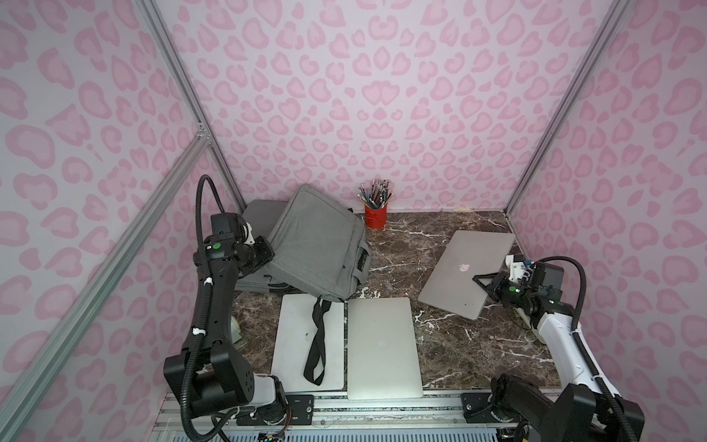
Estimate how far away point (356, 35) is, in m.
0.777
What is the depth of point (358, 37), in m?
0.779
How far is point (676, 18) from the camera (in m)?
0.600
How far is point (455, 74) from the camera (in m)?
0.848
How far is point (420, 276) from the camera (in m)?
1.025
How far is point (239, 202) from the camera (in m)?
1.191
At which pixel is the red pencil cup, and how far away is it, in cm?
(375, 218), 112.2 cm
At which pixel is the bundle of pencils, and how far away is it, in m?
(376, 197), 1.113 m
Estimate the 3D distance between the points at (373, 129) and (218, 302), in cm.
77.1
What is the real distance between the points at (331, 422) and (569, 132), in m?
1.151
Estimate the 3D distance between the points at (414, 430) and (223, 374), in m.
0.555
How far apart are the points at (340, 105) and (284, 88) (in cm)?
18.2
